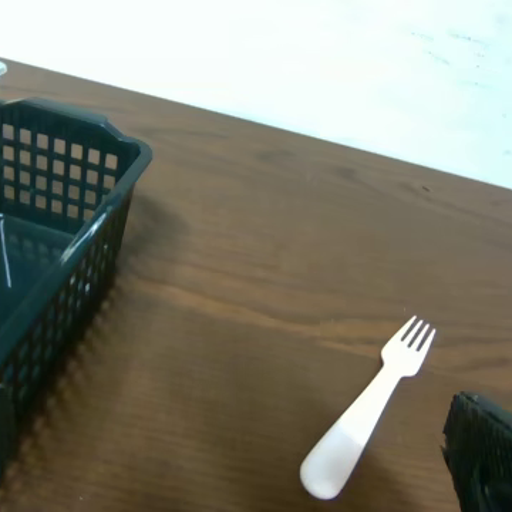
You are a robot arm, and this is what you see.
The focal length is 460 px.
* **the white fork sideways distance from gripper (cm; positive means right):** 5.4
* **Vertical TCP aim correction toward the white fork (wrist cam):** down
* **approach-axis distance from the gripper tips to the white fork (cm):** 10.2
